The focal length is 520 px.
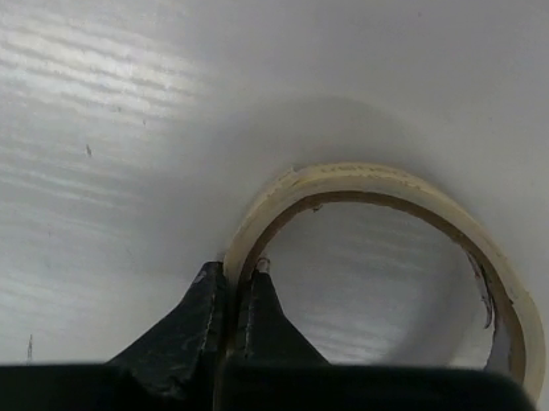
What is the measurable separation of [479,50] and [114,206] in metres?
0.110

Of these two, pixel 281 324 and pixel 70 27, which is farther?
pixel 70 27

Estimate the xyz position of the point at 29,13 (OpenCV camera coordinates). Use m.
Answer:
(-0.063, -0.049, 0.132)

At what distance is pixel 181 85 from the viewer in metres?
0.140

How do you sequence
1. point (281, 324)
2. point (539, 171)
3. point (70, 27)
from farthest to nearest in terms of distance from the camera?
point (539, 171) > point (70, 27) > point (281, 324)

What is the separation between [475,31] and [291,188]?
0.065 metres

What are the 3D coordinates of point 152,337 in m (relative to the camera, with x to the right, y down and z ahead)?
(-0.022, 0.024, 0.092)

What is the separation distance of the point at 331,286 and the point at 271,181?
1.47 inches

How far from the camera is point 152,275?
0.153 meters

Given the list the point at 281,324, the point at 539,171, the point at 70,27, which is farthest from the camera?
the point at 539,171

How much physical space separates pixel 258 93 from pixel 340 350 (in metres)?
0.084

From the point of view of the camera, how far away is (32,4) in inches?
5.18

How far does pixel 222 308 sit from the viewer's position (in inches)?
4.47

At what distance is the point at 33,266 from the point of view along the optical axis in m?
0.149

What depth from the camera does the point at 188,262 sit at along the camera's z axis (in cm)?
15.3

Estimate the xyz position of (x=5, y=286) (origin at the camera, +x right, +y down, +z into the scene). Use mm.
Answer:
(-80, 24, 150)

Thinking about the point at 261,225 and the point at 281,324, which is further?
the point at 261,225

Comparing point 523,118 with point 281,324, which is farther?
point 523,118

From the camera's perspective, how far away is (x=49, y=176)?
143 mm

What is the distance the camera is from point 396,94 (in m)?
0.145

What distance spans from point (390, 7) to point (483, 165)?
5.2 cm

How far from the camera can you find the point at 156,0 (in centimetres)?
13.4

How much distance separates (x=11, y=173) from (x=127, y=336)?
0.059 meters
